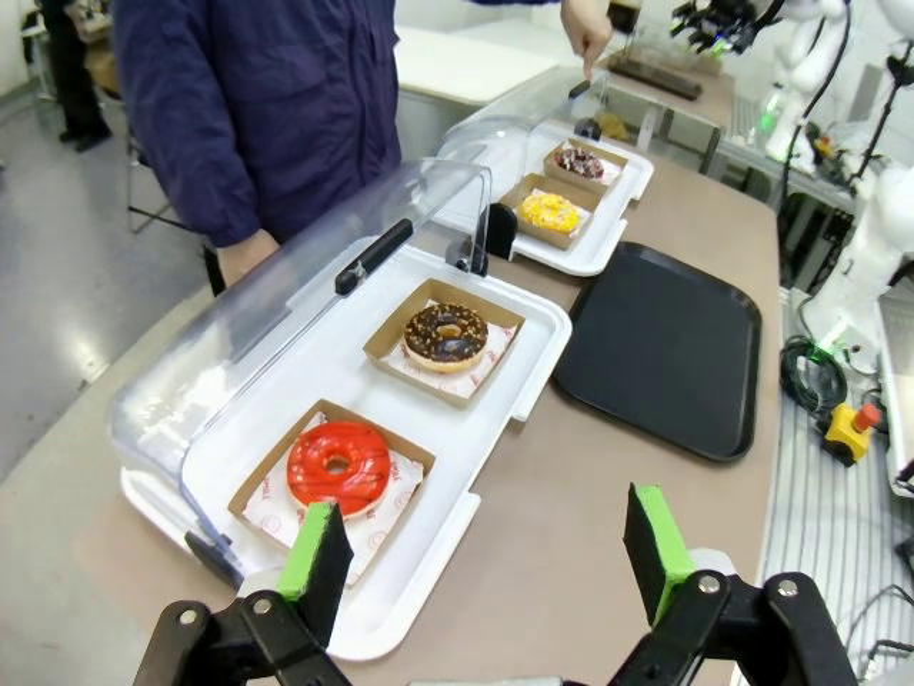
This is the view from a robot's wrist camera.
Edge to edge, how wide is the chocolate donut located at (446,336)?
Around 8.9 centimeters, I'd say.
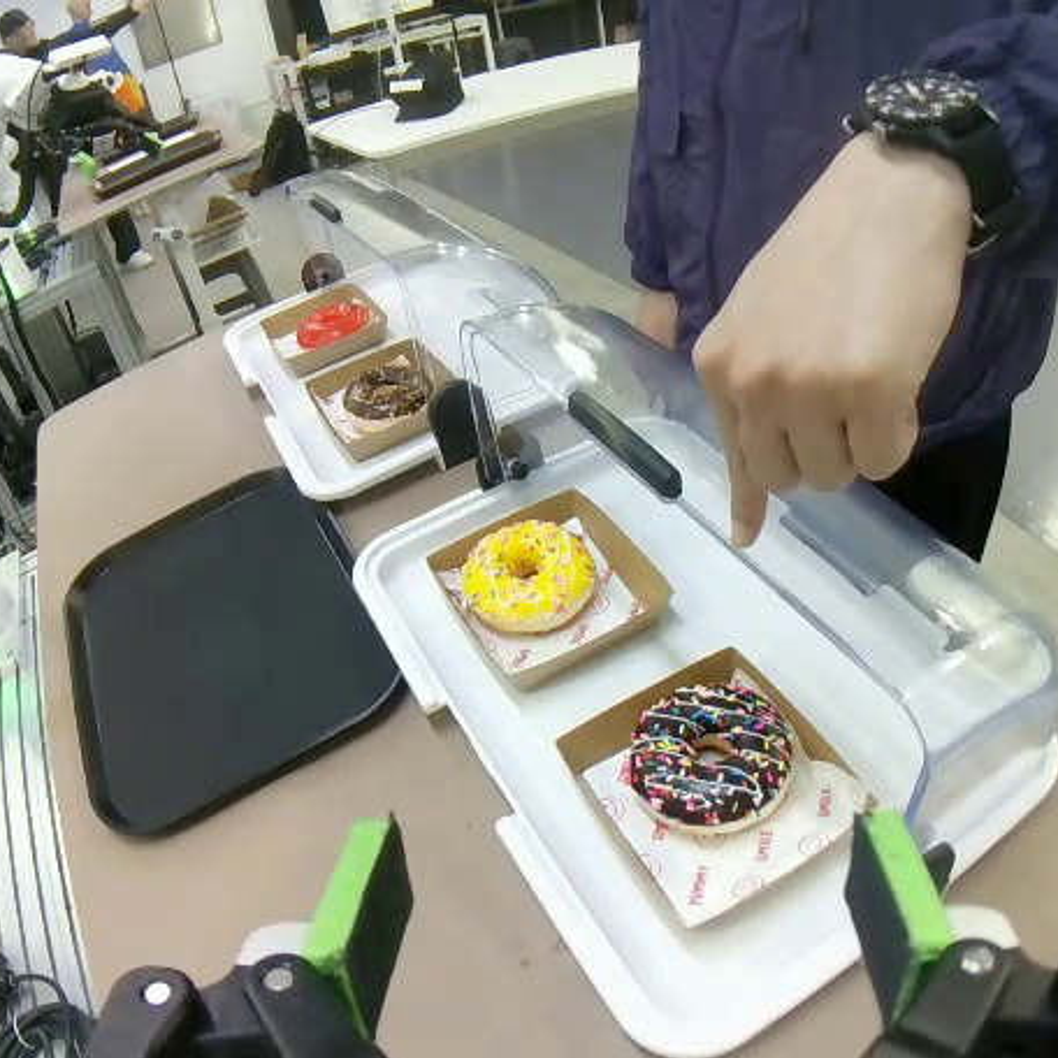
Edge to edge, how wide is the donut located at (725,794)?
Around 9.2 centimeters, I'd say.
